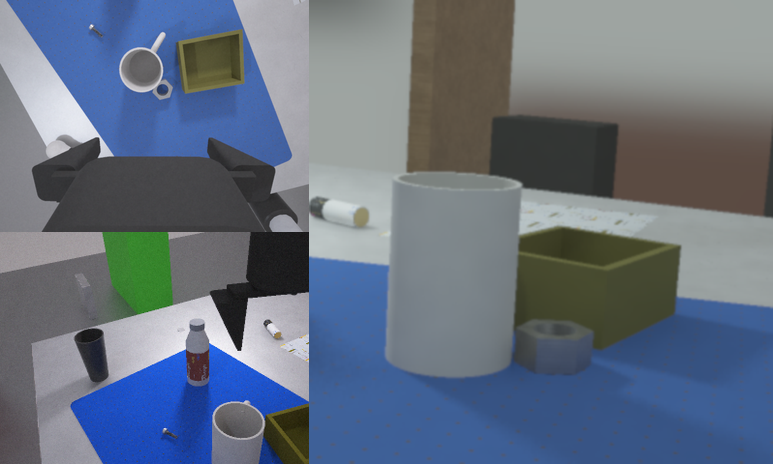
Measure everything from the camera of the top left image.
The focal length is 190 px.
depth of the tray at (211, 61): 401 mm.
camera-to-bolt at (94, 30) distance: 382 mm.
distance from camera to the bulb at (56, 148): 429 mm.
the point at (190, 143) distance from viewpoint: 463 mm.
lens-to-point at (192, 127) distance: 450 mm.
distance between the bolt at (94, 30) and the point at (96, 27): 9 mm.
